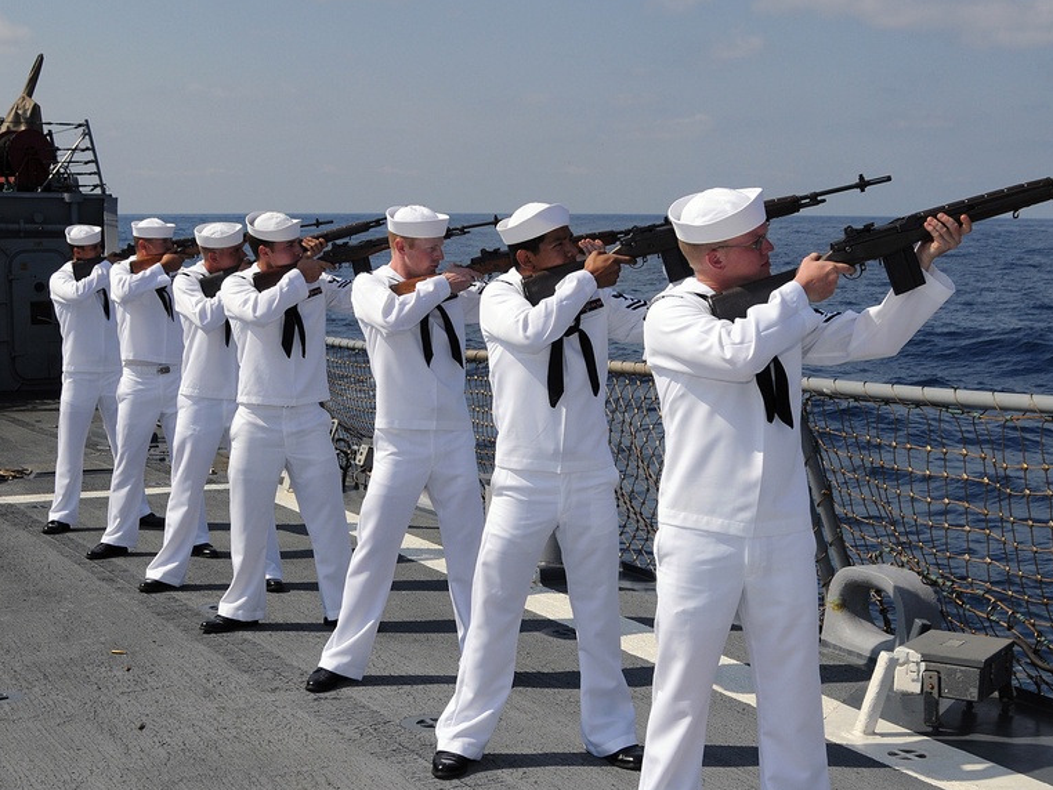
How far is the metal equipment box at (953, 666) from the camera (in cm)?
486.3
